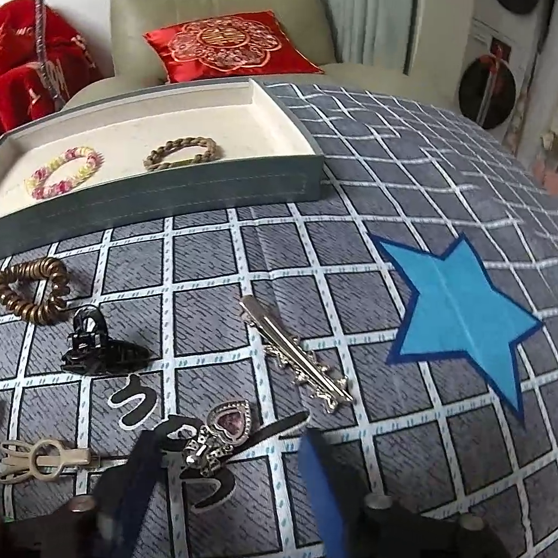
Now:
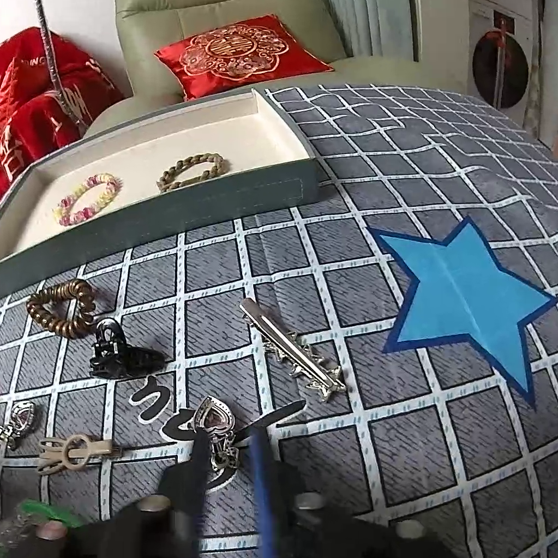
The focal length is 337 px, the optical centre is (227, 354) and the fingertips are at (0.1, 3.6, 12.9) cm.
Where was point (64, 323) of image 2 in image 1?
[32, 307]
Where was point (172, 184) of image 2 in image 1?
[160, 164]
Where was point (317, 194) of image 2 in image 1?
[319, 192]
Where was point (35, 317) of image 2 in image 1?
out of view
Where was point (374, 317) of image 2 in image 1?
[377, 327]
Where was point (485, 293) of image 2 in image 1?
[480, 311]
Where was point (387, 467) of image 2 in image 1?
[391, 483]
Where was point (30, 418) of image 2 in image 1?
out of view
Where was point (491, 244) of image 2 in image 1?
[484, 263]
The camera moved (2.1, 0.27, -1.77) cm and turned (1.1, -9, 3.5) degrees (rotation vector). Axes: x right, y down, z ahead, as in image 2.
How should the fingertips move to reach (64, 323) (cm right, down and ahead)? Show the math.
In image 1: (32, 307)
Lens distortion: too large to triangulate
Estimated depth ≈ 19.0 cm
Right of the camera ≈ -10.1 cm
Down from the camera ≈ -1.9 cm
From the fingertips = (right, down, depth) - fingertips = (-10.1, -1.9, 19.0) - (0.1, 3.6, 12.9) = (-10.2, -5.5, 6.1) cm
If I closed now, would that point be between the fingertips? no
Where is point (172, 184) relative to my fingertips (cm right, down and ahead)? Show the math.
In image 1: (160, 164)
Lens distortion: too large to triangulate
Estimated depth ≈ 24.4 cm
Right of the camera ≈ -4.4 cm
Down from the camera ≈ -13.8 cm
From the fingertips = (right, down, depth) - fingertips = (-4.4, -13.8, 24.4) - (0.1, 3.6, 12.9) = (-4.5, -17.4, 11.5) cm
If I closed now, would that point be between the fingertips? no
